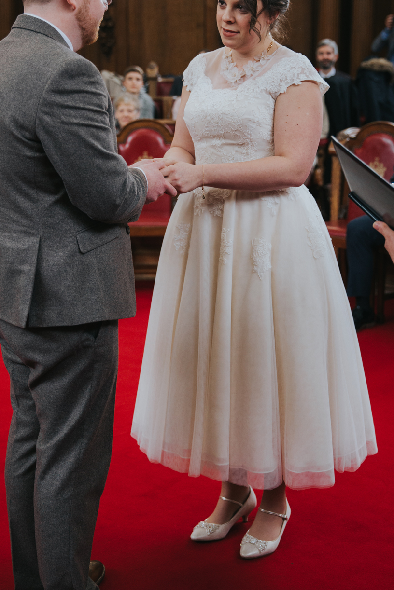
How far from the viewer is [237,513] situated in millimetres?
2498

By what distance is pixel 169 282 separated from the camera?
227 centimetres

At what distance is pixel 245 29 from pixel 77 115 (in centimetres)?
77

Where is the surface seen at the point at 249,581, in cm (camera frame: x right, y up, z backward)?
(15, -81, -222)

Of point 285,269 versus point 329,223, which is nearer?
point 285,269

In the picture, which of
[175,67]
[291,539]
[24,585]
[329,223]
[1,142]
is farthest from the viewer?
[175,67]

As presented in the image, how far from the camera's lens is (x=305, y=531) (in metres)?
2.48

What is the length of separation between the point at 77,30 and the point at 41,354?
0.73m

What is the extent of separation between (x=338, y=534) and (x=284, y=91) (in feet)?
4.51

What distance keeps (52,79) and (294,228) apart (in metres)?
0.88

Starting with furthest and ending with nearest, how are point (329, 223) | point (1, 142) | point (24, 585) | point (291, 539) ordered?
point (329, 223)
point (291, 539)
point (24, 585)
point (1, 142)

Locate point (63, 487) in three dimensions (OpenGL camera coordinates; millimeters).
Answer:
(-307, -439, -1776)

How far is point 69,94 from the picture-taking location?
153 centimetres

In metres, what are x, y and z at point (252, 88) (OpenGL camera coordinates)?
(0.15, 0.58, -2.10)

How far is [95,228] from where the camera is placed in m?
1.68

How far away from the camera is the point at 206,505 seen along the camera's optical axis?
266 cm

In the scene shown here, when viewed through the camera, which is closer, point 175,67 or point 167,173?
point 167,173

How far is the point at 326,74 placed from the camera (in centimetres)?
738

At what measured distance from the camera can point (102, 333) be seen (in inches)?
69.0

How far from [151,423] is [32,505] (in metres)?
0.50

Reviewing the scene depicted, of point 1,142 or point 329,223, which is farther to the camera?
point 329,223

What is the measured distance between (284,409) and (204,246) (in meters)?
0.51

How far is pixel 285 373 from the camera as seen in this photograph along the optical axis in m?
2.16
